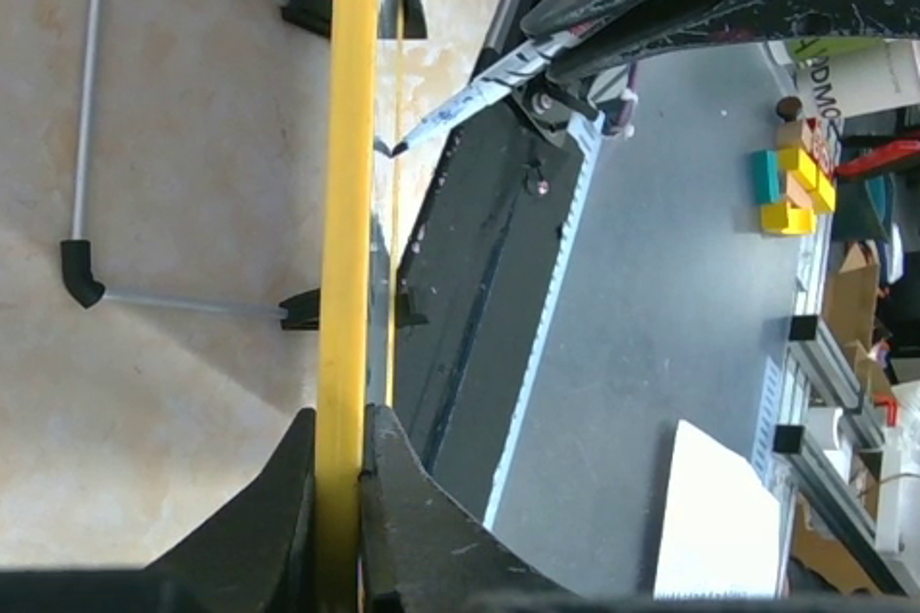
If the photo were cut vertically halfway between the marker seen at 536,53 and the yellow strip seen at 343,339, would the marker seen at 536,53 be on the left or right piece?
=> right
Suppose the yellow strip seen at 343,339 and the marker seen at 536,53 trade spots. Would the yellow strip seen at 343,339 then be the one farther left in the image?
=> no
